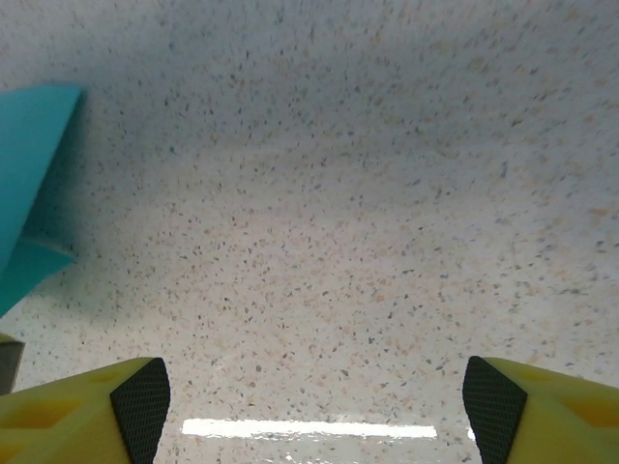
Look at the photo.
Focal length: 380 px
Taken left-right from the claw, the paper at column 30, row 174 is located 0.180 meters to the left.
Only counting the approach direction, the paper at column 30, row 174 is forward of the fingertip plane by 0.161 meters.
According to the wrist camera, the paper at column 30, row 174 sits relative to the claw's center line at 0.002 meters up.
